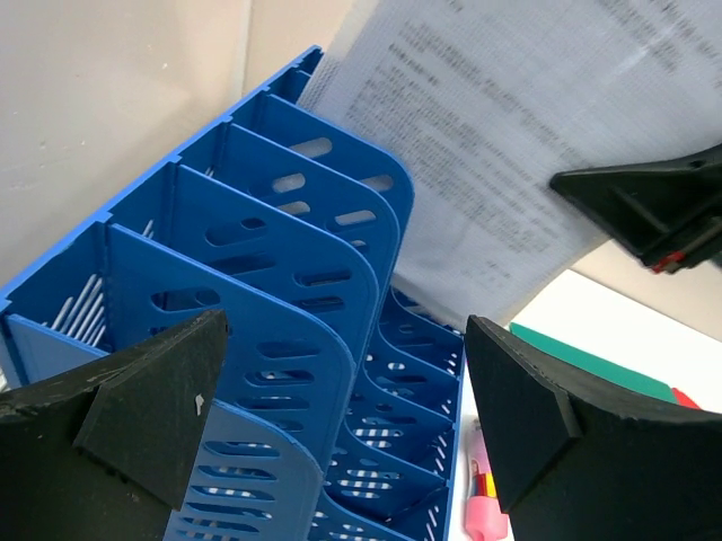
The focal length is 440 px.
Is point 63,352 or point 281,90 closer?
point 63,352

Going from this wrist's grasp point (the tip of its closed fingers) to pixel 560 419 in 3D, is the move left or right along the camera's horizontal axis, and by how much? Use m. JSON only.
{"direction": "right", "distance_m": 0.042}

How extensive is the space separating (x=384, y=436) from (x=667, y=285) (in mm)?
729

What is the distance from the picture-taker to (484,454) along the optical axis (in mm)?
485

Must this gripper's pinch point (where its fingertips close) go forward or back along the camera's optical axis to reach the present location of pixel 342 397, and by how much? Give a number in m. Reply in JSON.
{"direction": "forward", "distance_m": 0.063}

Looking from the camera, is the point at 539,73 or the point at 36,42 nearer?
the point at 539,73

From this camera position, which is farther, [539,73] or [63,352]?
[539,73]

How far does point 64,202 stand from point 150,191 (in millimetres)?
303

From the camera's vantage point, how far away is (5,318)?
13.8cm

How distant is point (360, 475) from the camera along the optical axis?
38.1cm

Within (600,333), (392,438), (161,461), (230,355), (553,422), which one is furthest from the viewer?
(600,333)

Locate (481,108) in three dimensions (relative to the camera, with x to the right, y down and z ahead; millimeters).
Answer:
(74, -102, 271)

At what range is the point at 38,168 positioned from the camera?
378 mm

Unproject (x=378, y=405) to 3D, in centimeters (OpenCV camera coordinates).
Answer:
(1.6, 11.9, 40.4)

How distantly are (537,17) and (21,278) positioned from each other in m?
0.268

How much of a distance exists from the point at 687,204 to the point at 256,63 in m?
0.675

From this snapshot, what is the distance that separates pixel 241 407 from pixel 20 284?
0.413ft

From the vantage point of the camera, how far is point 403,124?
0.944 feet

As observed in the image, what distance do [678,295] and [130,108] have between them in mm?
984

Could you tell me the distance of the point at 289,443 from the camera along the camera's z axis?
15.2 centimetres

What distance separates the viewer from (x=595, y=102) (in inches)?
10.06

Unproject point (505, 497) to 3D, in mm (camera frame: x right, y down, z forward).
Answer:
(35, 54, 106)

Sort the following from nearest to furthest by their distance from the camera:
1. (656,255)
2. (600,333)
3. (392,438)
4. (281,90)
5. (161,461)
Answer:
(161,461) < (656,255) < (281,90) < (392,438) < (600,333)

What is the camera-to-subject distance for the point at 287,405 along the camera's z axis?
0.227m

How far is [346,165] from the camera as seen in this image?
302mm

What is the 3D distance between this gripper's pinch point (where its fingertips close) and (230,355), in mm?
86

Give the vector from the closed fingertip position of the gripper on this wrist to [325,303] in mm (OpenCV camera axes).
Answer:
(-14, -1, 98)
